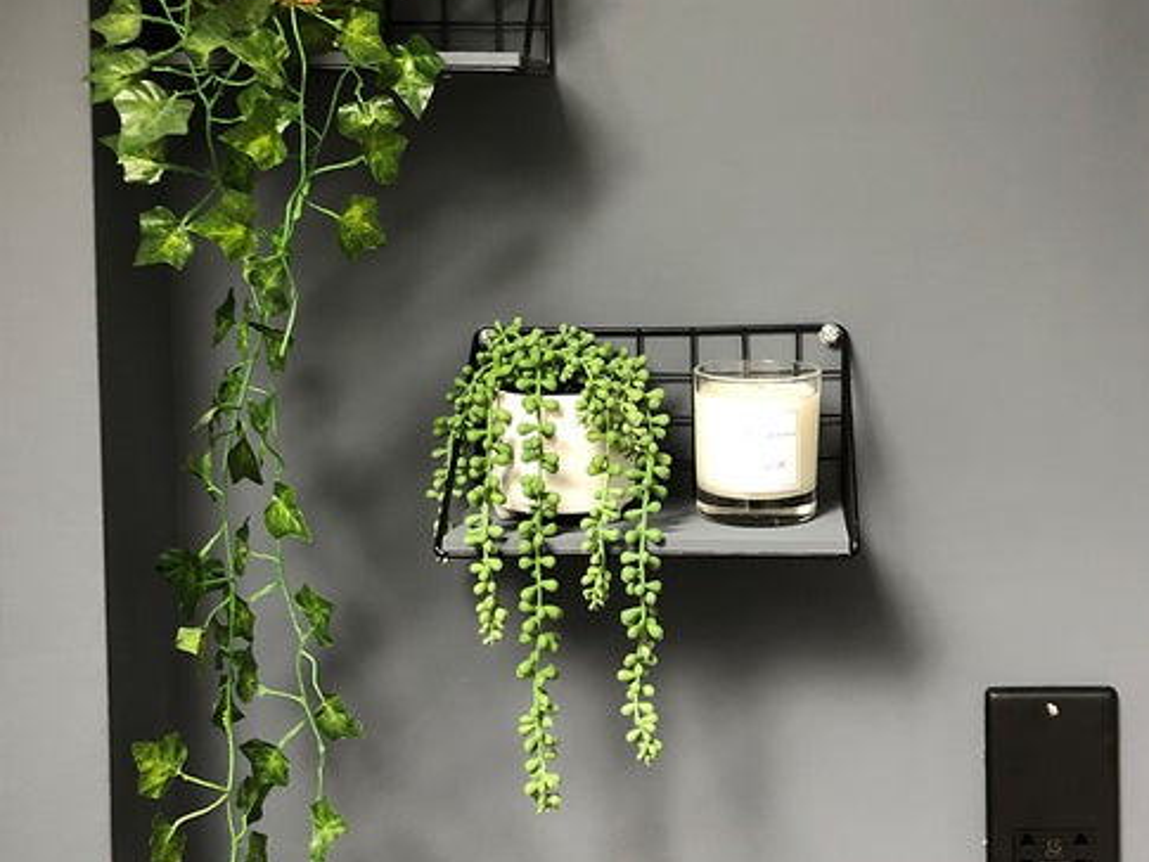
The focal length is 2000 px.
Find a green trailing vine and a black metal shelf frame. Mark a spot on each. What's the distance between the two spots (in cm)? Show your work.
Green trailing vine: at (605, 524), depth ≈ 122.0 cm
Black metal shelf frame: at (681, 441), depth ≈ 133.0 cm
Gap across the image ≈ 6.4 cm
Depth gap = 133.0 - 122.0 = 11.0 cm
Straight-line distance = √(gap across the image² + depth gap²) = √(6.4² + 11.0²) = 12.7 cm
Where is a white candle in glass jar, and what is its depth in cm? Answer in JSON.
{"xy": [756, 434], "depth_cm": 122.2}
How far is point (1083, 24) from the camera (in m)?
1.314
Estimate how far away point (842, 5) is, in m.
1.314
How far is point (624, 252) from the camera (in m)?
1.326
